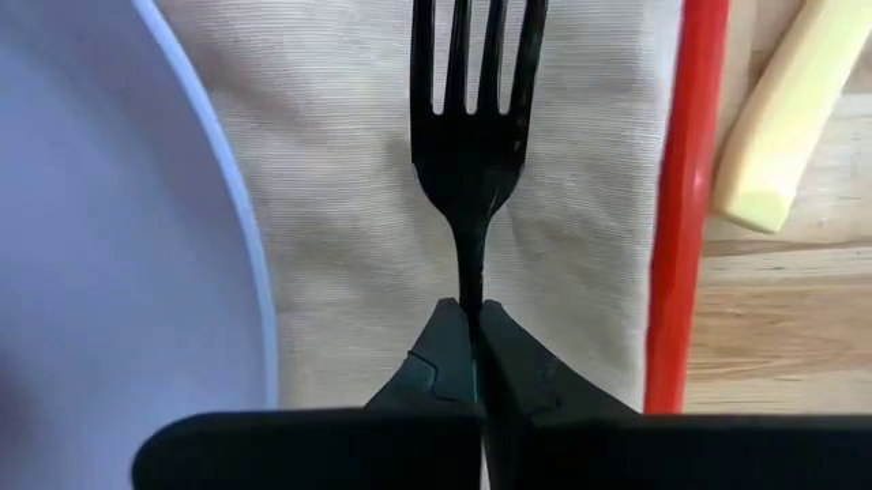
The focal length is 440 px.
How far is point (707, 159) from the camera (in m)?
0.107
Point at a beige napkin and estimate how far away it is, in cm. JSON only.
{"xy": [301, 60], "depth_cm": 10.7}
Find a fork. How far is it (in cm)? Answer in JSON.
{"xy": [468, 144], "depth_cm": 10.1}
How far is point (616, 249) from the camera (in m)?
0.112
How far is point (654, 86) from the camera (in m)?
0.103
